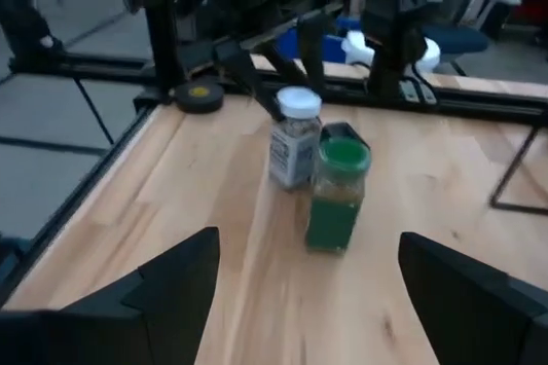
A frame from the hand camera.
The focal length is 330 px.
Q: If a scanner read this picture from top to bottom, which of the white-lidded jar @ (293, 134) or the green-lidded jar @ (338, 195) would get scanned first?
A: the white-lidded jar
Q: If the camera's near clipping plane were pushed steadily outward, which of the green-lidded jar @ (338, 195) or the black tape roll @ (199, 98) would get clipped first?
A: the green-lidded jar
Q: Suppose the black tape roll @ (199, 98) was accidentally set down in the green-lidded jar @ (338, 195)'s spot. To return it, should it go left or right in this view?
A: left
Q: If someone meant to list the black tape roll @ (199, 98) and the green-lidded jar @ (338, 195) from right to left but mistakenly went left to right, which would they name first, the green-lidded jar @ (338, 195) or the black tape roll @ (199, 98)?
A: the black tape roll
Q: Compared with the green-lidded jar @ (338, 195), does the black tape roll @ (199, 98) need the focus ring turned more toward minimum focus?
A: no
